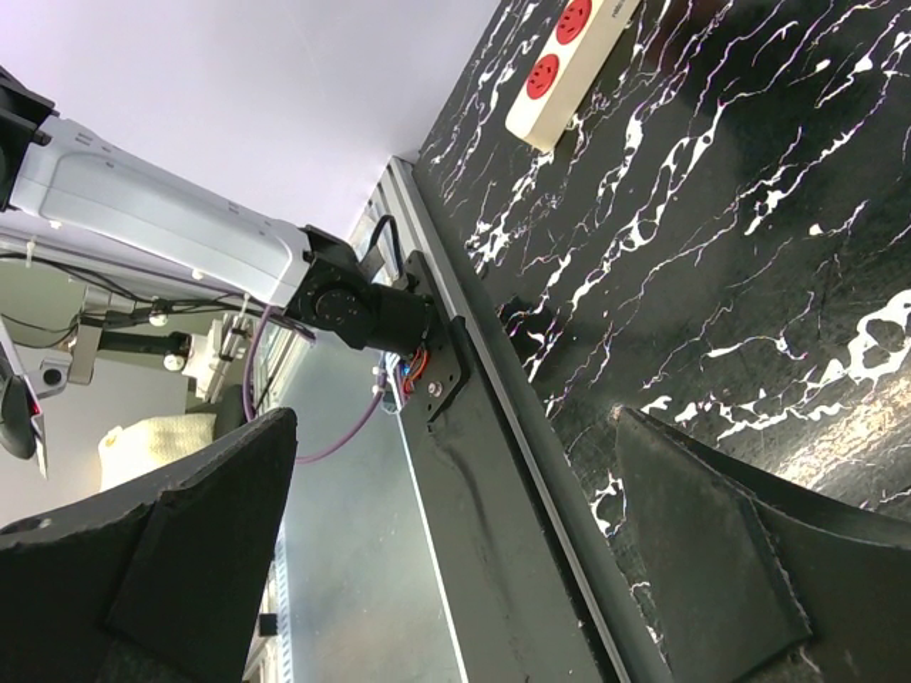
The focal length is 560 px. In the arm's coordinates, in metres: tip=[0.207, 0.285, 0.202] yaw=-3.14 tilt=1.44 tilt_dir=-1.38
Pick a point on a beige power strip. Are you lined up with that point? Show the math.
Beige power strip: pixel (584, 39)
Where the gripper would land, going straight down: (800, 499)
Error right in the picture ≈ -0.044 m
Error up in the picture ≈ 0.344 m
Picture right, in the arm's axes = (cos(yaw), sin(yaw)) = (cos(-3.14), sin(-3.14)) = (-1.000, -0.002)
Picture up, in the arm's axes = (-sin(yaw), cos(yaw)) = (0.002, -1.000)
Move = error right · picture right + error up · picture up = -0.044 · (-1.000, -0.002) + 0.344 · (0.002, -1.000) = (0.045, -0.344) m
Target = tip + move = (0.207, 0.285) + (0.045, -0.344) = (0.252, -0.059) m
Length of the move = √(0.045² + (-0.344)²) = 0.347 m
Lined up (within 0.02 m)? 0.347 ≥ 0.02, so no
